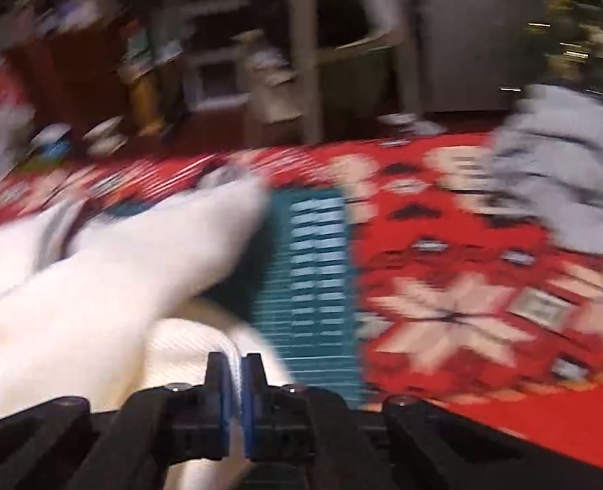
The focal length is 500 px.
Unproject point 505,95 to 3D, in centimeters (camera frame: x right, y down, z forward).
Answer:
(75.8, -53.4, 166.1)

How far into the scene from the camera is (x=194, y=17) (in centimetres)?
180.6

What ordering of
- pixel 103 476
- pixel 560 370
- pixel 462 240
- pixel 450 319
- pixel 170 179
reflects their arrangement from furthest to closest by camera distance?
pixel 170 179
pixel 462 240
pixel 450 319
pixel 560 370
pixel 103 476

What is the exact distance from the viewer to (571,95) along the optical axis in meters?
0.407

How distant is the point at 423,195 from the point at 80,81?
5.715 feet

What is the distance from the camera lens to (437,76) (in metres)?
1.630

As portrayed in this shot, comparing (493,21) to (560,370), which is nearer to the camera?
(560,370)

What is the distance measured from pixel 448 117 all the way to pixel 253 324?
5.210 feet

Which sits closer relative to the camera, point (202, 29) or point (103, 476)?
point (103, 476)

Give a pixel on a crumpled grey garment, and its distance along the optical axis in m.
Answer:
[587,185], 0.363 m

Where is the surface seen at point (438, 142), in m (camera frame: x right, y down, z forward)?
(0.145, -0.106, 0.502)

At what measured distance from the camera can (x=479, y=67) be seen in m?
1.603

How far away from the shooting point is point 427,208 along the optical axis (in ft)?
1.339

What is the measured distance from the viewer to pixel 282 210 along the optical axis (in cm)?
42.5

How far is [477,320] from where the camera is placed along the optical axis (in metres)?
0.304

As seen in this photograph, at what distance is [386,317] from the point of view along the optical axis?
31.4cm

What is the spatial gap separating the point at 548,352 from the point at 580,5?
1.394 metres

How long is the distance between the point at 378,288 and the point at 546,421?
146mm
